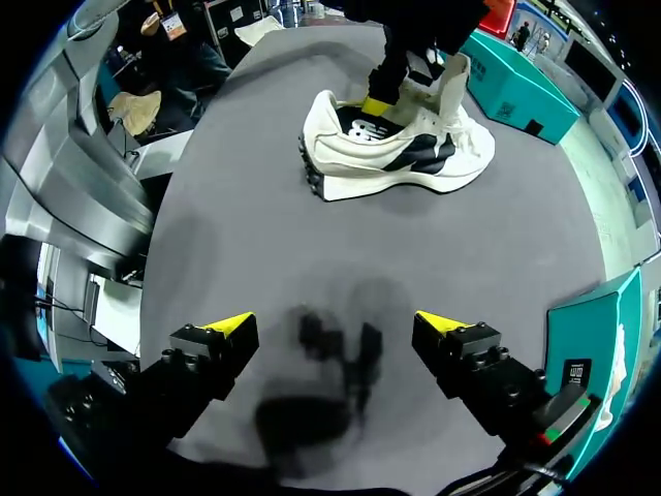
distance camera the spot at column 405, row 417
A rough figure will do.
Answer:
approximately 17 cm
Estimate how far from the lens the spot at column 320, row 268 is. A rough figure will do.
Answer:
approximately 24 cm
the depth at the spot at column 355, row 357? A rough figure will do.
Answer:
approximately 20 cm
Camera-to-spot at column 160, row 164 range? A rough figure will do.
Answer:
approximately 60 cm
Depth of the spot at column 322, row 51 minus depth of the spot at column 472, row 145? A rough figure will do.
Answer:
approximately 22 cm
